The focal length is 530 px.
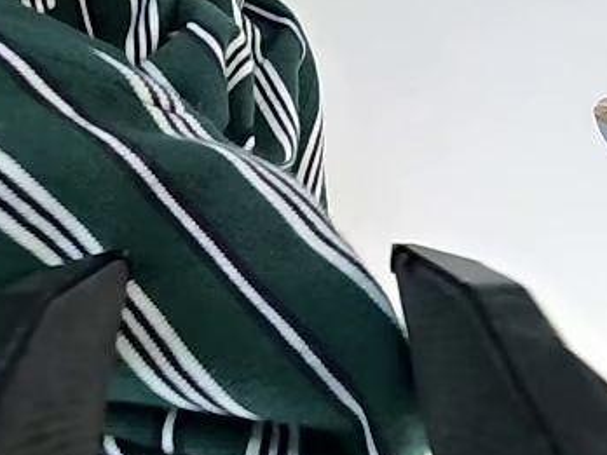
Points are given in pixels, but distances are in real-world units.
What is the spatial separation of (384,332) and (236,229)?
0.03 meters

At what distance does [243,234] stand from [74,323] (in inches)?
1.29

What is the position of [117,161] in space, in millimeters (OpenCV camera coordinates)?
(-33, -12, 91)

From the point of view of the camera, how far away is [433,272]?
0.09m

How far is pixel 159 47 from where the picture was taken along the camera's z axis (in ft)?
0.47

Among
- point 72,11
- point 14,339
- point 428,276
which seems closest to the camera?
point 14,339

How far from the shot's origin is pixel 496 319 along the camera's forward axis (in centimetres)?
7.0

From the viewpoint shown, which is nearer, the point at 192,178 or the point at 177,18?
the point at 192,178

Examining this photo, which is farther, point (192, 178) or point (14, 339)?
point (192, 178)

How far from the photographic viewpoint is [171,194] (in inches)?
3.65

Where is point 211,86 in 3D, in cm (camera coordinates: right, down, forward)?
(-2.5, -3.9, 14.2)

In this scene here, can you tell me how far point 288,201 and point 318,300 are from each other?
2.0 cm

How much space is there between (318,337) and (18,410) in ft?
0.16

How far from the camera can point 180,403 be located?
98 mm

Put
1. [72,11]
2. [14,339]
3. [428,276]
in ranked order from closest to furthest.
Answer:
[14,339] < [428,276] < [72,11]

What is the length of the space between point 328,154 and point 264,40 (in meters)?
0.04

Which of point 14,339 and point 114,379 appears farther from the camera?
point 114,379

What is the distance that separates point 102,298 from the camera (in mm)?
83

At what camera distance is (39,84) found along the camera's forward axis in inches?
3.51

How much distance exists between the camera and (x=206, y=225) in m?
0.09

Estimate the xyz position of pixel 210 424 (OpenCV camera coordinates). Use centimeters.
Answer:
(-1.8, 3.7, 10.1)

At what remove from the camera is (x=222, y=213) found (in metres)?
0.10
